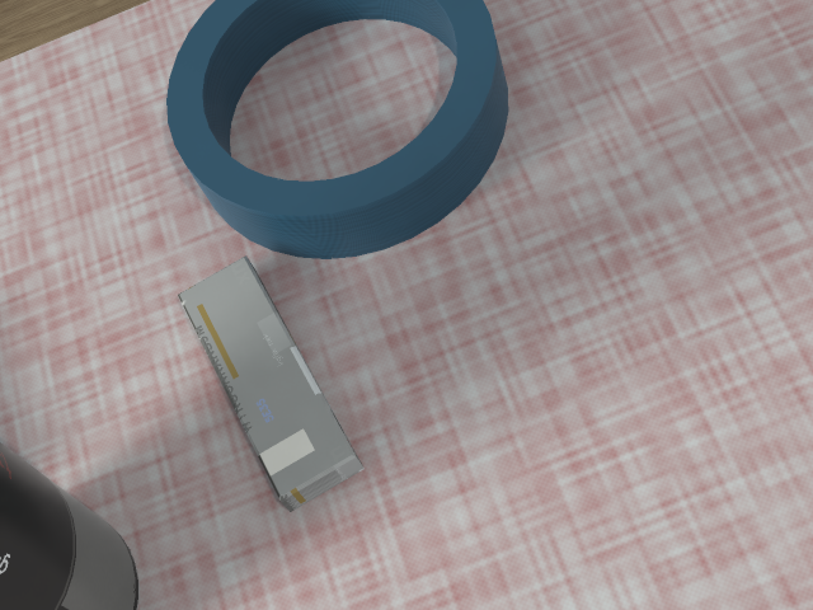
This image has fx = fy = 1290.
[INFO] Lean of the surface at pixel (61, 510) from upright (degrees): 0
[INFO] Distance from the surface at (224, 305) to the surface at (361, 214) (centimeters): 4.6
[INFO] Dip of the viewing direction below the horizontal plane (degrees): 60
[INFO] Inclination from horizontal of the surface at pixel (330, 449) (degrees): 0
